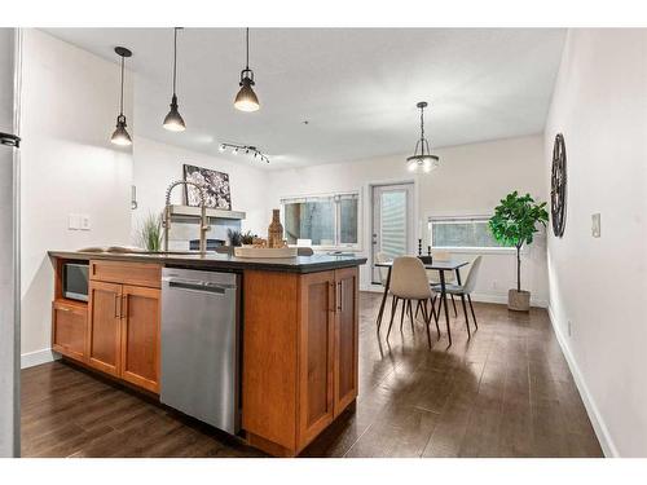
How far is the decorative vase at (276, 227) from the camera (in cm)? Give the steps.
Edges: (275, 208), (275, 247)
Actual span ≈ 22.1 cm
Apparent span = 247 − 208 = 39 px
Focal length ≈ 320 px
Distance = focal length × actual span / apparent span = 320 × 22.1 / 39 = 181.3 cm
